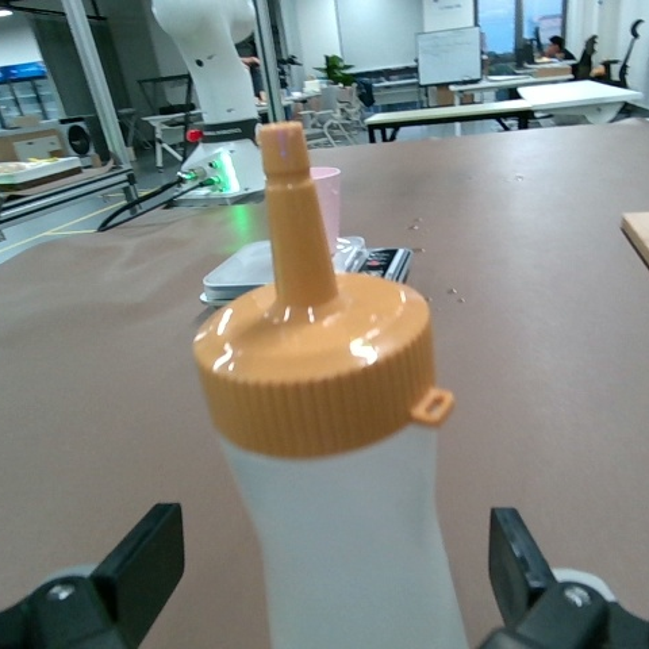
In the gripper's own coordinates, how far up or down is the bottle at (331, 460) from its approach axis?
1.7 in up
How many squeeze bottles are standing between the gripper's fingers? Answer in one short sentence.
There is one squeeze bottle between the fingers.
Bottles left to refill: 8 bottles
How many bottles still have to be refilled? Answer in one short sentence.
There are 8 bottles left to refill.
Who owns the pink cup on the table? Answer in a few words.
Can't tell from the photo.
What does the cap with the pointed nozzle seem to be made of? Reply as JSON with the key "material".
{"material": "plastic"}
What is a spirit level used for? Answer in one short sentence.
A spirit level is used to check whether a surface is level or upright.
